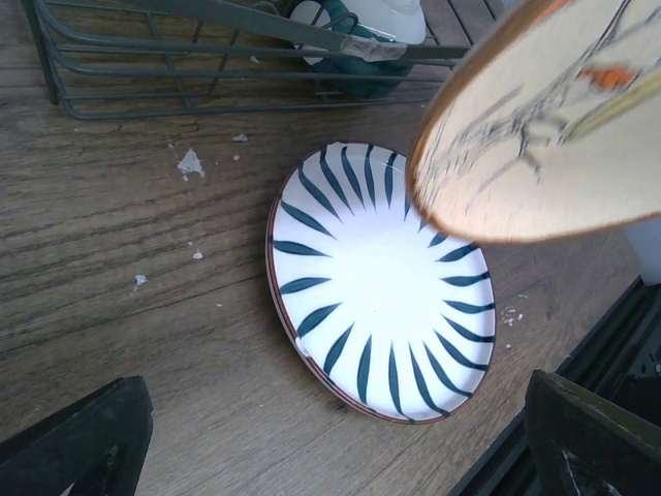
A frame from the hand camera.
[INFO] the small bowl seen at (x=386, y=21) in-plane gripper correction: right: 35 millimetres and up: 99 millimetres
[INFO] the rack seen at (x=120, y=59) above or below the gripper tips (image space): above
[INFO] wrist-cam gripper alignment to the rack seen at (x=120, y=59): left: 129 millimetres and up: 75 millimetres
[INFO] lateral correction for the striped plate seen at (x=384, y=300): right
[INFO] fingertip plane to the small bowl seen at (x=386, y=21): 248 millimetres
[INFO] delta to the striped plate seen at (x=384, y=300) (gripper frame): right: 34 millimetres, down: 77 millimetres and forward: 169 millimetres
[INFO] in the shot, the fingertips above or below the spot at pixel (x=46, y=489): above
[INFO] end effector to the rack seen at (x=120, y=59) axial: 194 millimetres
